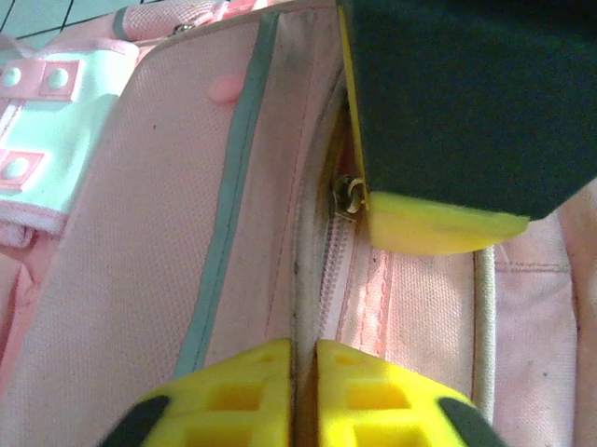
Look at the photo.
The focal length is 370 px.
Work out how far the spot at <174, 294> is from the camera's viewpoint. [centimeters]
12.8 cm.

does the camera sit more than 6 cm from the spot at <319, 166>
(Y/N)
Y

Determine whether the spot at <247, 137> or the spot at <519, 304> is closer to the camera.
Looks like the spot at <519, 304>.

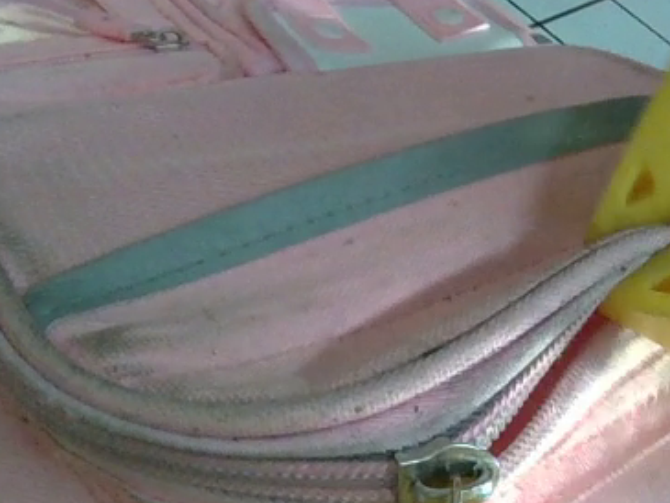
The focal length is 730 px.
Work out how far the spot at <669, 294> is from the camera's viewpoint. [centimeters]
10.9 cm.

does the camera sit more than 5 cm from the spot at <647, 184>
(Y/N)
Y

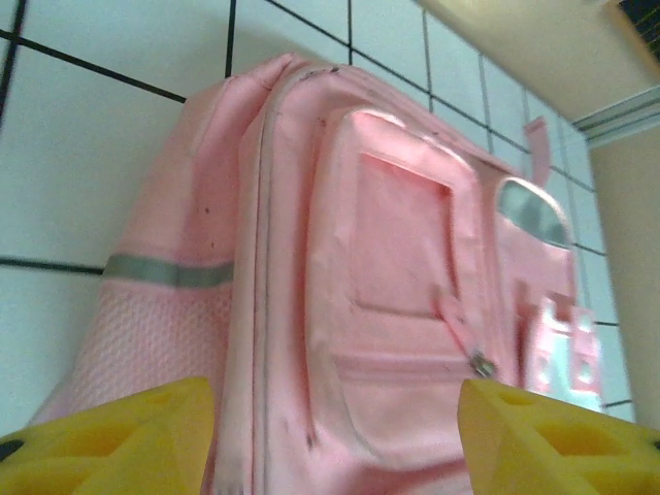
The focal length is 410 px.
Work out how far the spot at <507, 433> is from the camera's viewpoint. [centimeters]
7.1 cm.

does the camera sit more than 40 cm from the spot at <118, 80>
(Y/N)
N

